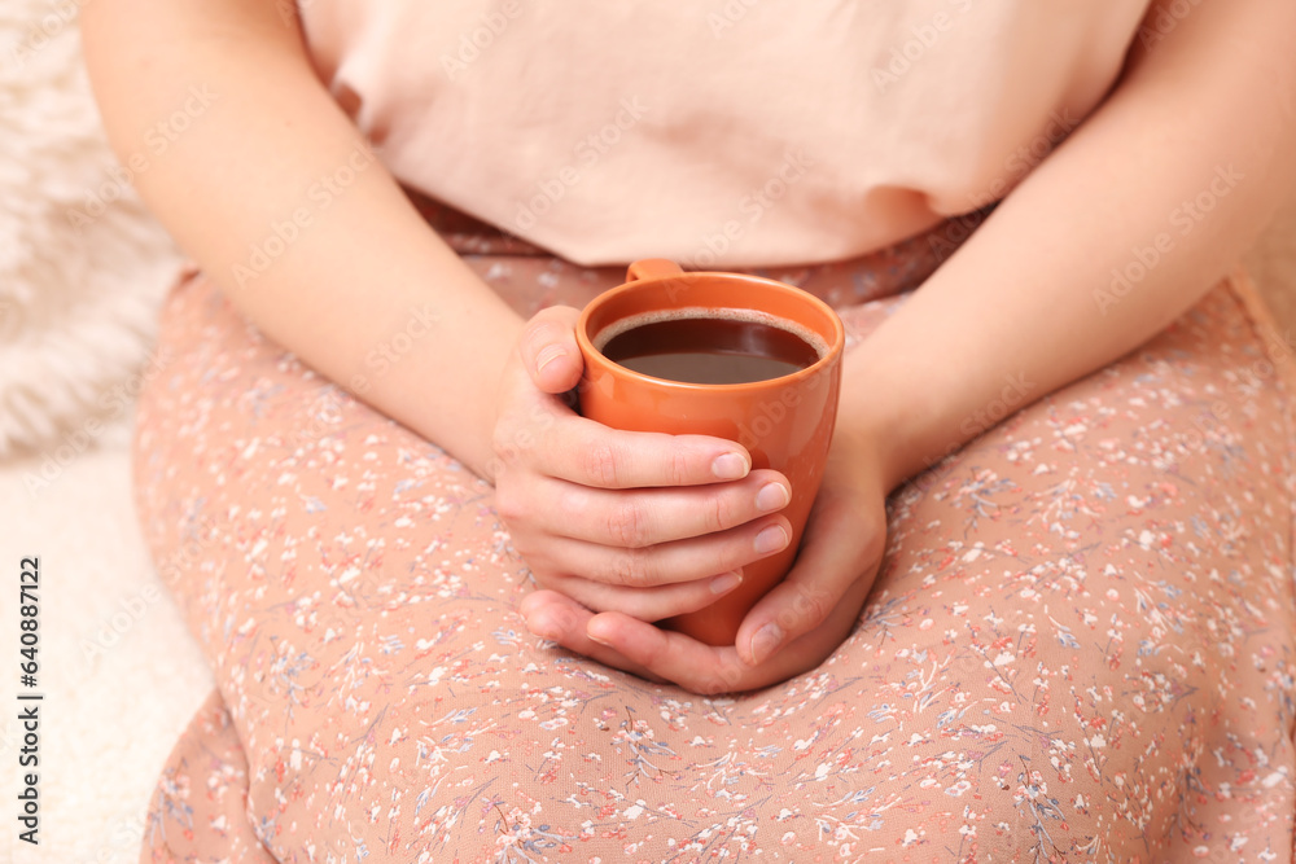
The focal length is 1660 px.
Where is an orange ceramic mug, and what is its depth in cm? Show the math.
Position in the image: (723, 407)
Endpoints: (669, 262), (786, 573)
Size in the image = √((786 − 669)² + (573 − 262)²) = 332 px
Physical size ≈ 10.4 cm
Depth = focal length × physical size / size in the image = 1660 × 10.4 / 332 = 52.0 cm
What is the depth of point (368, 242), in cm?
65.3
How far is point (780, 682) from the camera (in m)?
0.577
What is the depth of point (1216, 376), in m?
0.684
